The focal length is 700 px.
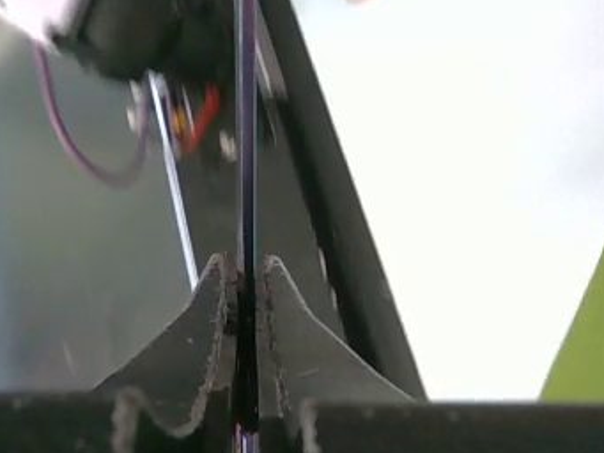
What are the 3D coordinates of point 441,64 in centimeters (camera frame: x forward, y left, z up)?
(45.0, -9.0, 10.5)

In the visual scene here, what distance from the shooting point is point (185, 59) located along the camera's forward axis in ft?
1.723

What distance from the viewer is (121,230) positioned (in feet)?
2.093

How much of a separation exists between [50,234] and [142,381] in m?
0.684

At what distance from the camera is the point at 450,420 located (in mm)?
35

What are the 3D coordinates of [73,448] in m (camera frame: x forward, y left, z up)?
(0.033, 0.011, -0.011)

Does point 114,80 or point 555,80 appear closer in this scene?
point 555,80

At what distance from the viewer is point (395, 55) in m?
0.474

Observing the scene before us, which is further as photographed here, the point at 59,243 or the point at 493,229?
the point at 59,243

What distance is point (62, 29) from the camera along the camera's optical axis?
455mm

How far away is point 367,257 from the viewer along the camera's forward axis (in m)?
0.469

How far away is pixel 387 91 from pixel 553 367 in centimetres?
20.6

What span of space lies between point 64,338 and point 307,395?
0.646 metres

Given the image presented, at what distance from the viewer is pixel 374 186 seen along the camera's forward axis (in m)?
0.470

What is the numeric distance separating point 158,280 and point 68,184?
0.191 m

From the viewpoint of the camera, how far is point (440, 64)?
17.75 inches

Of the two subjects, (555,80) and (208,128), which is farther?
(208,128)

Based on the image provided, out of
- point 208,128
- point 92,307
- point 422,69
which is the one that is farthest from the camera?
point 92,307

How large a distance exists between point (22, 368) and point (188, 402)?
2.338 feet

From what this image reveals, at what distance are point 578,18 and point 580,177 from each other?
93mm

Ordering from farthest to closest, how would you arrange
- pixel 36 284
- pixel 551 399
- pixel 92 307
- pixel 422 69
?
1. pixel 36 284
2. pixel 92 307
3. pixel 422 69
4. pixel 551 399

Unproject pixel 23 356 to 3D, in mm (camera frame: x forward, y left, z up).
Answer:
(716, 292, -137)

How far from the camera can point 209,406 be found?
70 mm
